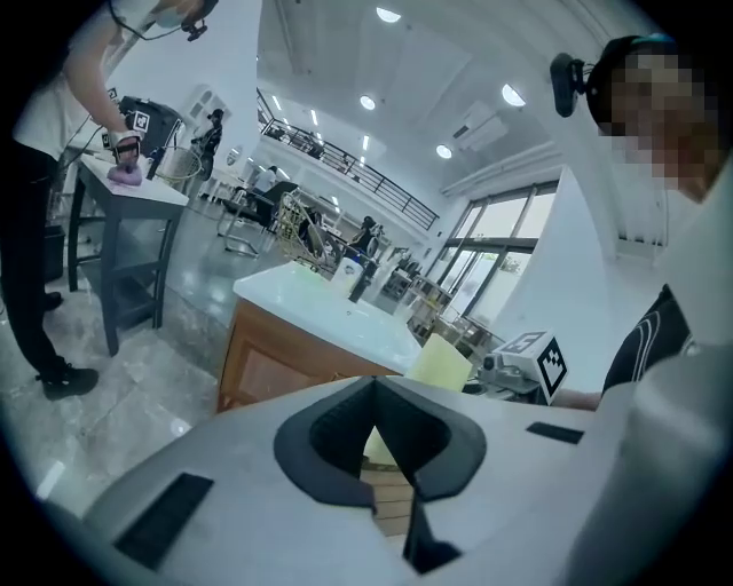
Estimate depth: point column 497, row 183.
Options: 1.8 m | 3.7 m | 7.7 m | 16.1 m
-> 3.7 m
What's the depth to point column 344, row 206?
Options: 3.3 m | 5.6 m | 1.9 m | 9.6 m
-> 5.6 m
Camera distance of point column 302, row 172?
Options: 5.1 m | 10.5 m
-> 5.1 m
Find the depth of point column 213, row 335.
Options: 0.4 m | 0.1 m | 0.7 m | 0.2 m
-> 0.7 m
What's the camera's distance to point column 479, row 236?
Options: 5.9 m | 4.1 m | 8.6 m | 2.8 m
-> 4.1 m
